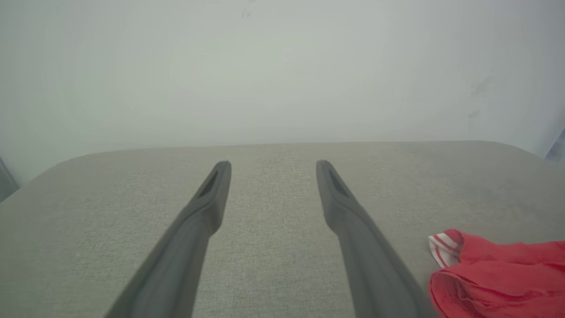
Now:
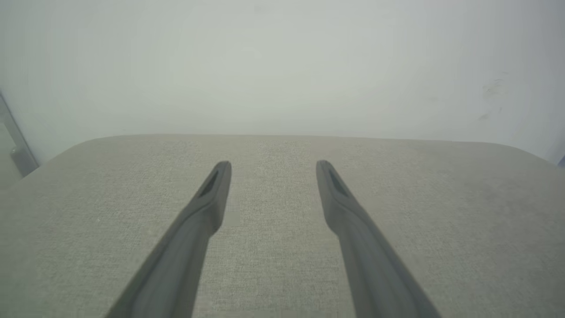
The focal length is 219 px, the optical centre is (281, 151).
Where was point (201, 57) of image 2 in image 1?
[187, 66]
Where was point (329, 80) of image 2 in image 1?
[320, 85]
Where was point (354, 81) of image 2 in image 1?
[345, 85]
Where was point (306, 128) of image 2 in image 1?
[298, 134]
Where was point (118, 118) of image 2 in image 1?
[102, 133]
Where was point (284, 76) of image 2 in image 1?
[273, 82]
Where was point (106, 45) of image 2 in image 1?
[85, 58]
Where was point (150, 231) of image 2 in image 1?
[136, 263]
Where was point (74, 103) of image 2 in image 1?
[54, 119]
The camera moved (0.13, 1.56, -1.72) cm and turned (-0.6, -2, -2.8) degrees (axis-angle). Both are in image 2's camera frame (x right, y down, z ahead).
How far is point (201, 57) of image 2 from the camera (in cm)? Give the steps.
In image 1: (187, 66)
Lens distortion: small
With the camera's turn undone = (187, 66) rotated by (0.6, 2, 2.8) degrees = (200, 60)
Parallax in y = 60 − 57 = 3 px, too small to triangulate
Depth by eye ≈ 56.2 cm
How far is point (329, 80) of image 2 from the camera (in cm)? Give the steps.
In image 1: (320, 85)
Lens distortion: small
With the camera's turn undone = (320, 85) rotated by (0.6, 2, 2.8) degrees = (331, 84)
Parallax in y = 84 − 80 = 4 px, too small to triangulate
Depth by eye ≈ 61.0 cm
